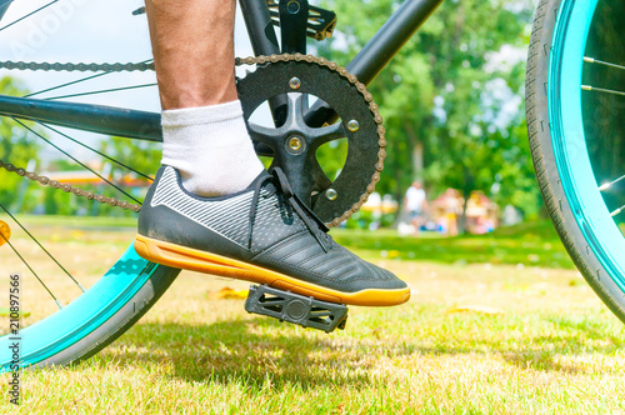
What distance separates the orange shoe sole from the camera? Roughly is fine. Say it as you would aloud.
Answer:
Ninety-five centimetres.
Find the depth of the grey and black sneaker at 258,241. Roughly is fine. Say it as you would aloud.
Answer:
Ninety-five centimetres.
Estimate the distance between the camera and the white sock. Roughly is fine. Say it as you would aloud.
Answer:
Ninety-five centimetres.
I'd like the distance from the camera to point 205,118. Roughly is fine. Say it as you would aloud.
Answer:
Ninety-five centimetres.
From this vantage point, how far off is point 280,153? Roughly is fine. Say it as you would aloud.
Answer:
One hundred two centimetres.
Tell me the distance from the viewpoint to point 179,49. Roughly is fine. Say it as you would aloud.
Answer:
Ninety-four centimetres.
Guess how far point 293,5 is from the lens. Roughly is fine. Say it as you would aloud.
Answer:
One hundred five centimetres.
